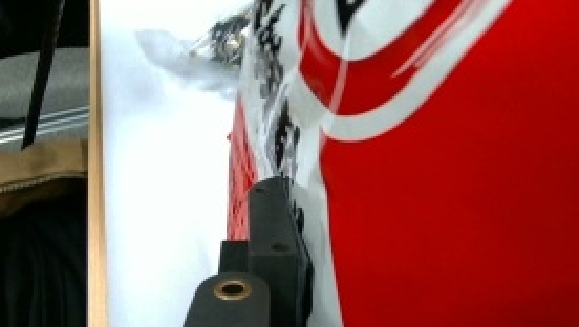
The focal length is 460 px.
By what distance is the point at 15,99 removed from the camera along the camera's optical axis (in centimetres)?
141.3

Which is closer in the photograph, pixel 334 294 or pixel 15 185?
pixel 334 294

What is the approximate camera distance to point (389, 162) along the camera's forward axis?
6.6 centimetres

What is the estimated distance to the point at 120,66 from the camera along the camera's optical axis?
385 mm

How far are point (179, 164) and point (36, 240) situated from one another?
13.2 centimetres

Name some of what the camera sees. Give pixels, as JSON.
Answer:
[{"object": "bag", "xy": [496, 191]}]

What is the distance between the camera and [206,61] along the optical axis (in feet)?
1.195

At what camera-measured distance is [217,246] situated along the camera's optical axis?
25.7 centimetres

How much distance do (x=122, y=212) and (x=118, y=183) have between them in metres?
0.027

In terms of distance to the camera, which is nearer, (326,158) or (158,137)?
(326,158)

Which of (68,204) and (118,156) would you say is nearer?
(118,156)

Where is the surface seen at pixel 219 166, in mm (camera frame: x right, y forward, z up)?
(-47, 299, -2)

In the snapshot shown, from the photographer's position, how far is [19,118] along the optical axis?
1.349m

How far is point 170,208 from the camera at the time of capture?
277 millimetres

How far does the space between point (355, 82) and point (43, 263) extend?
1.043 ft

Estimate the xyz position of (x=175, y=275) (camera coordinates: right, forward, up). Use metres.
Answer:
(-0.063, 0.245, -0.062)

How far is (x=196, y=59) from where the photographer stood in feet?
1.202

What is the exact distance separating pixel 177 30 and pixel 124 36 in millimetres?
49
